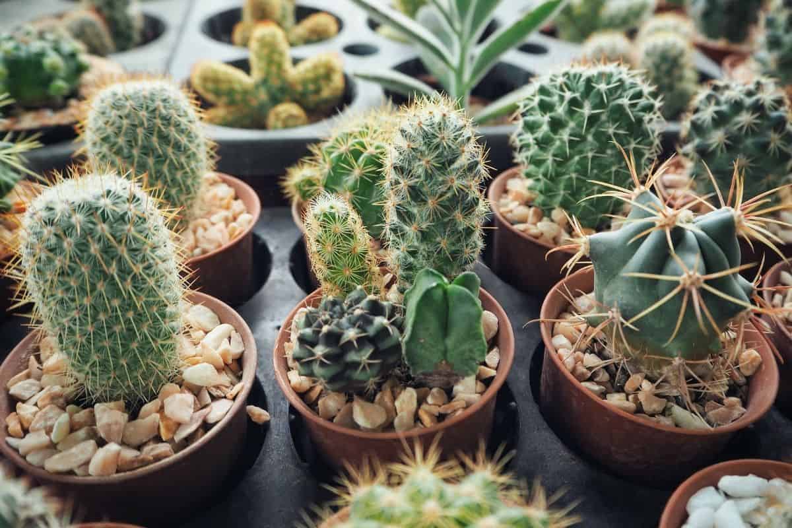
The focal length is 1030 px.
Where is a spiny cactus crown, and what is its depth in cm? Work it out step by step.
Position in the image: (104, 283)
Edges: (72, 174), (138, 402)
Apparent span = √((138 - 72)² + (402 - 174)²) = 237 px
Real span ≈ 6.2 cm
Distance from the camera = focal length · real span / apparent span = 1030 · 6.2 / 237 = 26.9 cm
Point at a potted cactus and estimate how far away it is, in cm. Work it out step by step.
Position in the image: (403, 305)
Edges: (371, 453), (438, 96)
Apparent span = √((438 - 371)² + (453 - 96)²) = 363 px
Real span ≈ 9.9 cm
Distance from the camera = focal length · real span / apparent span = 1030 · 9.9 / 363 = 28.1 cm
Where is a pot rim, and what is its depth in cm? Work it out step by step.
Position in the image: (412, 433)
Edges: (280, 385), (510, 369)
Apparent span = √((510 - 280)² + (385 - 369)²) = 231 px
Real span ≈ 6.3 cm
Distance from the camera = focal length · real span / apparent span = 1030 · 6.3 / 231 = 28.1 cm
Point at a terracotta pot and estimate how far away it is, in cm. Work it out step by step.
Position in the image: (393, 441)
Edges: (303, 417), (495, 393)
Apparent span = √((495 - 303)² + (417 - 393)²) = 193 px
Real span ≈ 5.2 cm
Distance from the camera = focal length · real span / apparent span = 1030 · 5.2 / 193 = 27.8 cm
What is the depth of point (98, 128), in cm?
33.1
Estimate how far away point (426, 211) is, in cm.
28.3
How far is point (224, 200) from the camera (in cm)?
37.0
